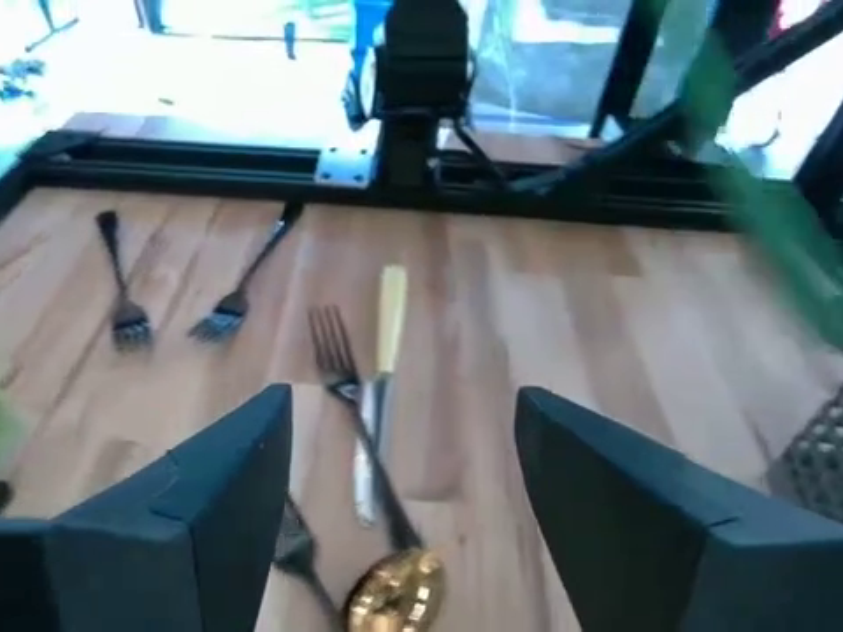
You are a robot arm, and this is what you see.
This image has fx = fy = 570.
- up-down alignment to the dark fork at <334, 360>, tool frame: down: 109 millimetres
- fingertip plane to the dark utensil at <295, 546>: 148 millimetres
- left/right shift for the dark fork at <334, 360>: left: 19 millimetres
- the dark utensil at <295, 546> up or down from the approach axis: down
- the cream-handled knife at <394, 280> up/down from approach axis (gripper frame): down: 71 millimetres
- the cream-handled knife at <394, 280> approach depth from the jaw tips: 352 millimetres
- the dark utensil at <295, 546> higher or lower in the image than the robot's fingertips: lower
